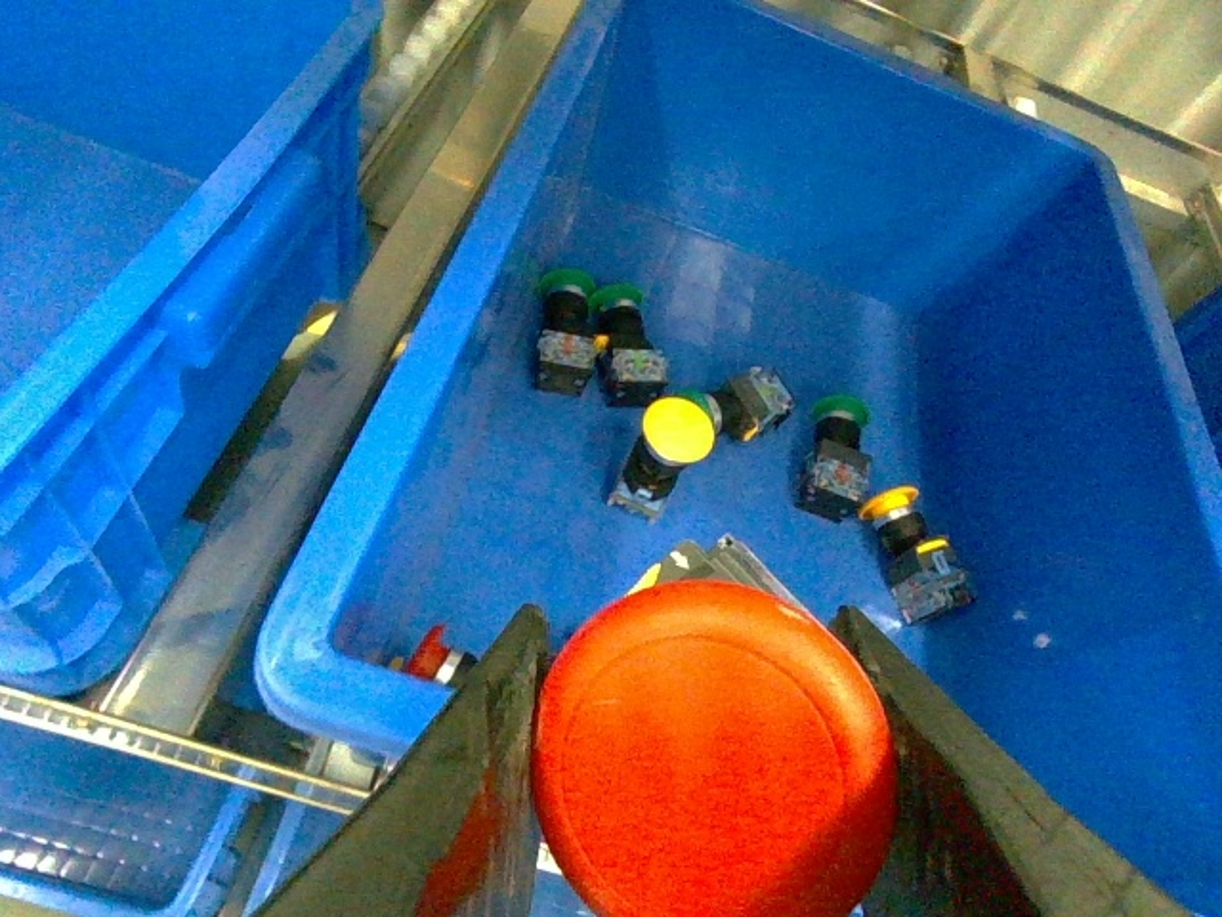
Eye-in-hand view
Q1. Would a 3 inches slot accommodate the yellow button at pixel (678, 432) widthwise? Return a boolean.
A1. true

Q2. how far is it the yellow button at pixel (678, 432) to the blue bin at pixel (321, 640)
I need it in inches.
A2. approximately 9.9 inches

